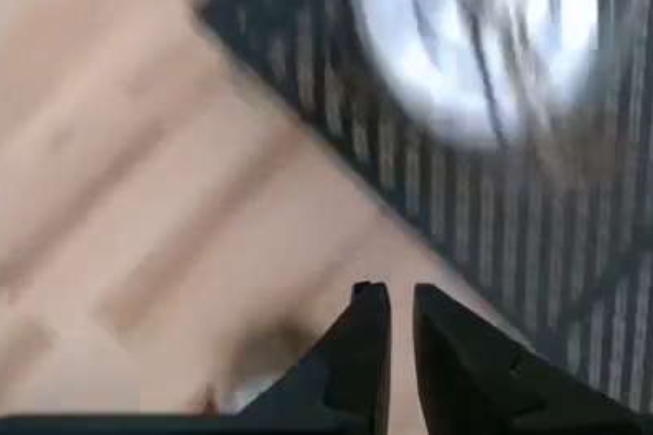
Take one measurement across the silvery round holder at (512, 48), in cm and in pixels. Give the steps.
Physical size ~ 7.2 cm
Endpoints: (365, 48), (624, 48)
Size in pixels = 624 - 365 = 259 px
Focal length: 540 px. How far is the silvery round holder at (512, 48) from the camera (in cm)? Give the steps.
Distance from the camera = focal length * physical size / size in pixels = 540 * 7.2 / 259 = 15.0 cm
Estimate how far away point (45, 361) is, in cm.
36.4
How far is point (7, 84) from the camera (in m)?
0.333
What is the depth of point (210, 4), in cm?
21.3
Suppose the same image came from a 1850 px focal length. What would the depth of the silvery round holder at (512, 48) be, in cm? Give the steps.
Distance from the camera = focal length * physical size / size in pixels = 1850 * 7.2 / 259 = 51.4 cm
